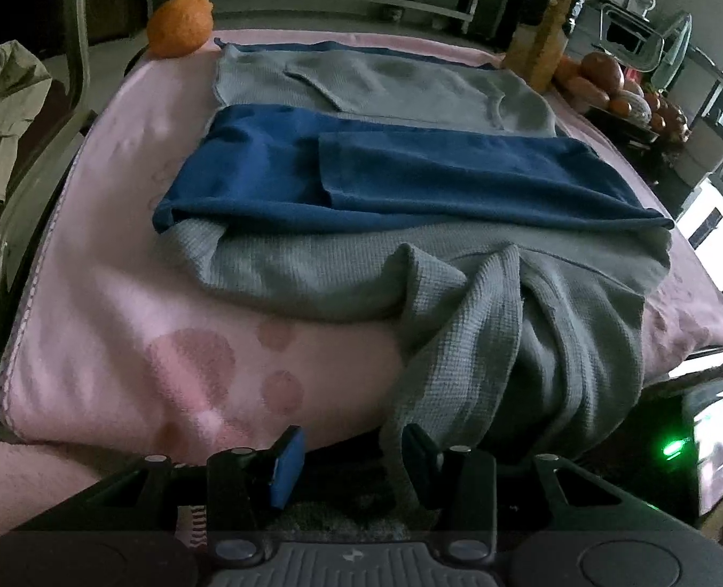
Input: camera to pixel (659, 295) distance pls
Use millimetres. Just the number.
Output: 298
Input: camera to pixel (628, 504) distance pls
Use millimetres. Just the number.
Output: 60
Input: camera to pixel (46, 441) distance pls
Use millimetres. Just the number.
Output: 149
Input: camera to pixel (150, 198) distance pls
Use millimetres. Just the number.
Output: 262
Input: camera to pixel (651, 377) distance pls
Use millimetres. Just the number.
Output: 249
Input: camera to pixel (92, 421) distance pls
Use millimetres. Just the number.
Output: 157
